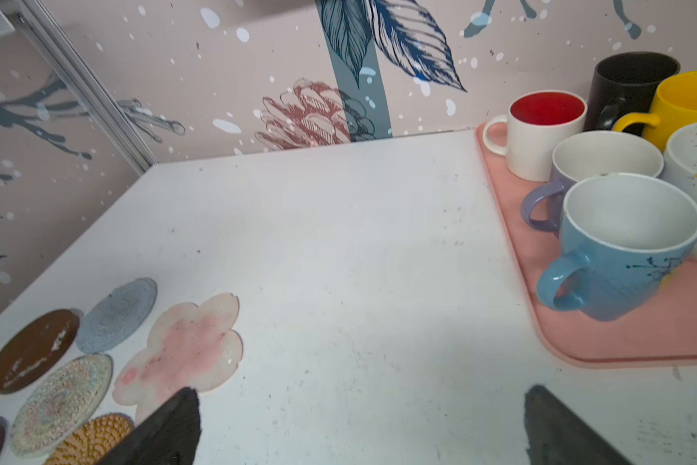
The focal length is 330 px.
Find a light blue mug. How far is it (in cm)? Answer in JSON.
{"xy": [630, 219], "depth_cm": 27.5}
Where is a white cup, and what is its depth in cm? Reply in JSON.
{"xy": [546, 114], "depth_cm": 42.6}
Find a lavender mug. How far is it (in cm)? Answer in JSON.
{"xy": [588, 154], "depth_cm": 34.4}
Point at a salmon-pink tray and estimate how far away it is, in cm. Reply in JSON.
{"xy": [694, 324], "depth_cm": 27.2}
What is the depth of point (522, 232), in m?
0.378
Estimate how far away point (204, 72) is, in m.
0.650
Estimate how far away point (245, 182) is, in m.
0.621
